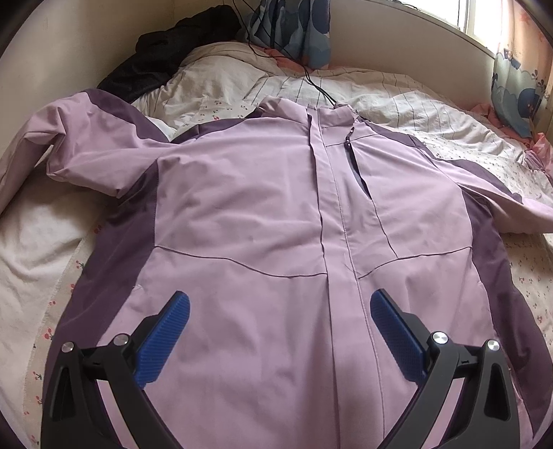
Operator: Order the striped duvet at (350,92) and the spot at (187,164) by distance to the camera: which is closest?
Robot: The spot at (187,164).
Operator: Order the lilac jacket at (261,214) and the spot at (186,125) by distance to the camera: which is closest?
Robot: The lilac jacket at (261,214).
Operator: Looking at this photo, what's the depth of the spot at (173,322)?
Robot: 8.9 centimeters.
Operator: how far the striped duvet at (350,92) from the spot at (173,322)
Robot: 70.7 centimeters.
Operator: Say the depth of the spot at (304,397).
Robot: 11.3 centimeters.
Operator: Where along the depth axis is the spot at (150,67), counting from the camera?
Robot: 42.9 centimeters.
